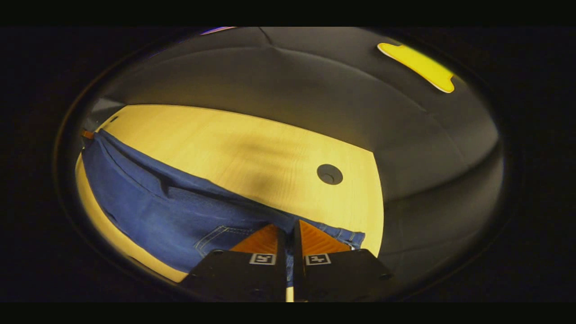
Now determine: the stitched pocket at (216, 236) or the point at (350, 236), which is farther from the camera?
point at (350, 236)
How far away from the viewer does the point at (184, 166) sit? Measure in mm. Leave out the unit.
193
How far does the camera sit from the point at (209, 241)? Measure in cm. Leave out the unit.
12.2
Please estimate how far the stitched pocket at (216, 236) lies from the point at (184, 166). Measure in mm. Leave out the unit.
158
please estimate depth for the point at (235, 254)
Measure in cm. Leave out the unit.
6.8
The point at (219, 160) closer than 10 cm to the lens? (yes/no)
no
